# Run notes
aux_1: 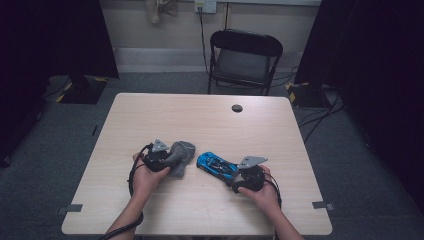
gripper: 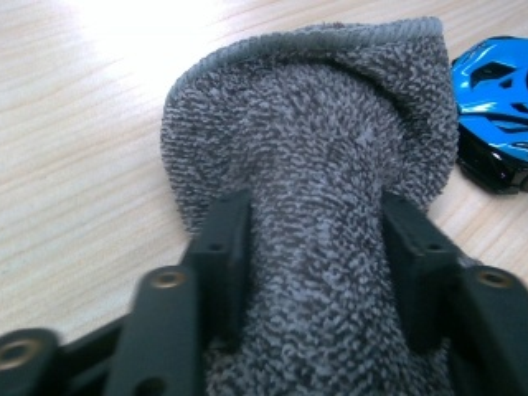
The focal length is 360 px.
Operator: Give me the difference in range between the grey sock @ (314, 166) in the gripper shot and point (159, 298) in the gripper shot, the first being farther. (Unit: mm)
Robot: 21mm
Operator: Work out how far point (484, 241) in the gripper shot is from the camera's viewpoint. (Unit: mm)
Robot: 125mm
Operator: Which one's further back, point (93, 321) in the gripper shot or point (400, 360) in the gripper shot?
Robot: Point (93, 321) in the gripper shot
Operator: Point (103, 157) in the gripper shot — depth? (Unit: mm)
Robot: 136mm
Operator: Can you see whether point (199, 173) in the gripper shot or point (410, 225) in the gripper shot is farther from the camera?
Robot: Point (199, 173) in the gripper shot
